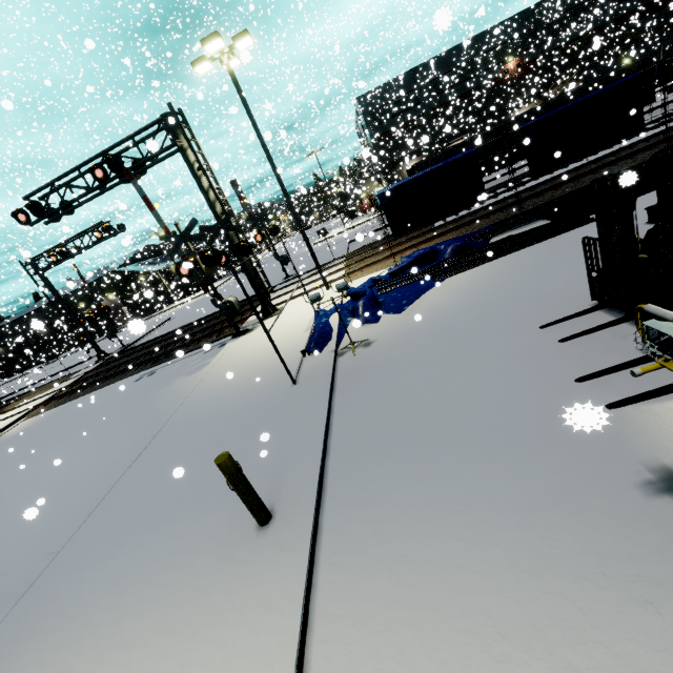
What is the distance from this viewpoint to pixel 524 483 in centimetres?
368

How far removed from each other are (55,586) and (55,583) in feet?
0.27

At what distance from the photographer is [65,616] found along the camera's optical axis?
4.49 m

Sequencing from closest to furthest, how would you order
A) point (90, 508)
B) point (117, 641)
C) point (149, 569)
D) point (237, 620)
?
1. point (237, 620)
2. point (117, 641)
3. point (149, 569)
4. point (90, 508)

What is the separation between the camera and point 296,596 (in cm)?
344

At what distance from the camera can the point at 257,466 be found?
18.8 feet

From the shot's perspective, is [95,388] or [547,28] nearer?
[95,388]

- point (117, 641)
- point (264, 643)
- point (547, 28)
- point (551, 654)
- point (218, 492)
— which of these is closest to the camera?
point (551, 654)

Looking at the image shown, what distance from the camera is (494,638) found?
265 centimetres

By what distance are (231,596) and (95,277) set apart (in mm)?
62881

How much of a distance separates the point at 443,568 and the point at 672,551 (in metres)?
1.81

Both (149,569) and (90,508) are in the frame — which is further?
(90,508)

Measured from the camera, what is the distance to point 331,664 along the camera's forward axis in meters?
2.93

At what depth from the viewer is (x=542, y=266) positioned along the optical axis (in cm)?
854

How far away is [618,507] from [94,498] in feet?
28.8

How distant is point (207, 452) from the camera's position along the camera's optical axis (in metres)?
6.82

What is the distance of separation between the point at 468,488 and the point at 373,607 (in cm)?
159

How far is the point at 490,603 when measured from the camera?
2.85 m

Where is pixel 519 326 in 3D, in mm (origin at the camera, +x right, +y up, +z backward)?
(3536, 193, -6484)

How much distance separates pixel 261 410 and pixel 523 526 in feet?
18.0

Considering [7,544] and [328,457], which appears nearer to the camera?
[328,457]

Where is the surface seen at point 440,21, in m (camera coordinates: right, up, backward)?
(0.79, 2.40, -2.56)

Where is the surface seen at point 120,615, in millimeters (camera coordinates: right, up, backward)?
(-2659, -3435, -4141)
